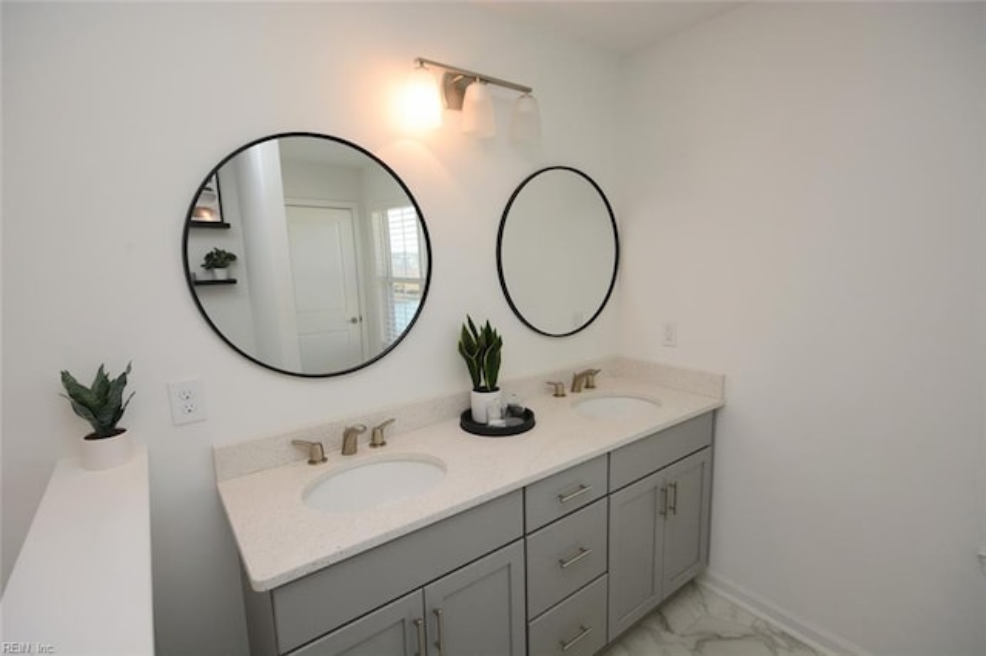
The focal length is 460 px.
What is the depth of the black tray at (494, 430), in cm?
160.6
